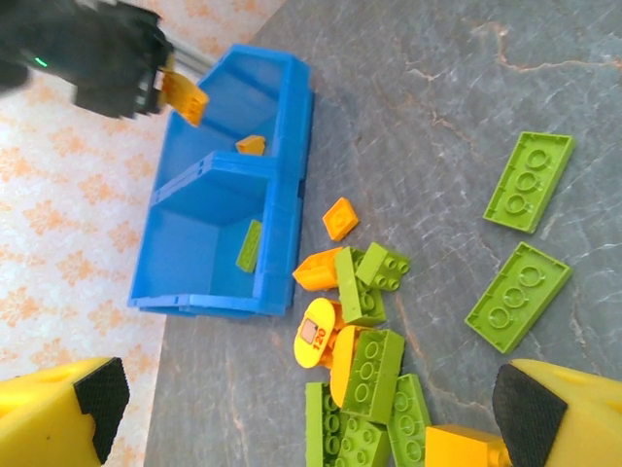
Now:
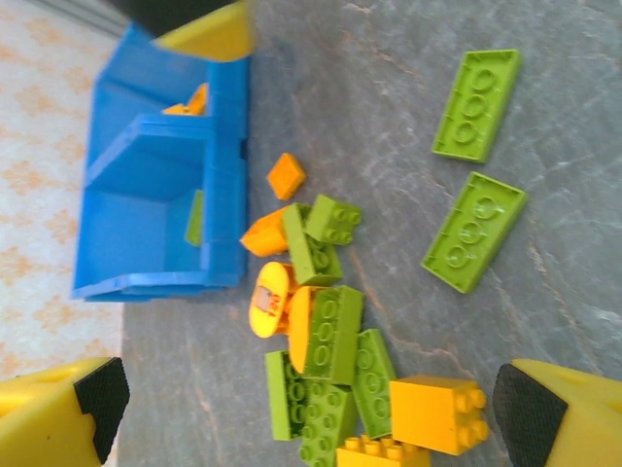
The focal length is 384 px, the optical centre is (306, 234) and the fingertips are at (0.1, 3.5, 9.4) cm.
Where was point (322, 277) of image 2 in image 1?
[367, 319]
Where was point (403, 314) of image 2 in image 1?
[443, 364]
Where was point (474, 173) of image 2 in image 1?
[522, 243]
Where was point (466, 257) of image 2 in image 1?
[508, 319]
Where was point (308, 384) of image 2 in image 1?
[343, 418]
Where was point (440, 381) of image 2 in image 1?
[475, 433]
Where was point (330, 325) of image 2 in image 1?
[372, 365]
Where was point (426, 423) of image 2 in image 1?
out of view
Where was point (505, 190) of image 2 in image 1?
[551, 262]
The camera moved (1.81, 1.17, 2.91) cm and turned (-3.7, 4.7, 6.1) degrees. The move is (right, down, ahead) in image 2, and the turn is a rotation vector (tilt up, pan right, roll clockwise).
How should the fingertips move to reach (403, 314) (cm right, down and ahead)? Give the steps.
Same point in image 1: (443, 364)
Lens distortion: small, but the point shifts too little to triangulate reliably
Estimated depth ~ 25.6 cm
Right of the camera = (x - centre x) * depth / focal length = (403 - 306) * 25.6 / 384 = 6.5 cm
Down from the camera = (y - centre y) * depth / focal length = (314 - 234) * 25.6 / 384 = 5.3 cm
From the fingertips = (right, down, depth) - fingertips = (6.5, 5.3, 25.6) - (0.1, 3.5, 9.4) = (6.4, 1.8, 16.2) cm
Is that point where the fingertips would close? no
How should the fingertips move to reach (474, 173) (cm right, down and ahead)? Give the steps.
Same point in image 1: (522, 243)
Lens distortion: small
With the camera's turn undone = (522, 243) rotated by (3.7, -4.7, -6.1) degrees = (481, 198)
Parallax in y = 198 - 173 = 25 px
Pixels from centre = 198 - 234 = -36 px
Depth = (focal length * move down - pixels from centre * move ahead) / parallax = (384 * 1.17 - (-36) * 2.91) / 25 = (449.28 - (-104.76)) / 25 = 554.04 / 25 = 22.2 cm
Right of the camera = (x - centre x) * depth / focal length = (474 - 306) * 22.2 / 384 = 9.7 cm
Down from the camera = (y - centre y) * depth / focal length = (173 - 234) * 22.2 / 384 = -3.5 cm
From the fingertips = (right, down, depth) - fingertips = (9.7, -3.5, 22.2) - (0.1, 3.5, 9.4) = (9.6, -7.0, 12.8) cm
Is that point where the fingertips would close? no
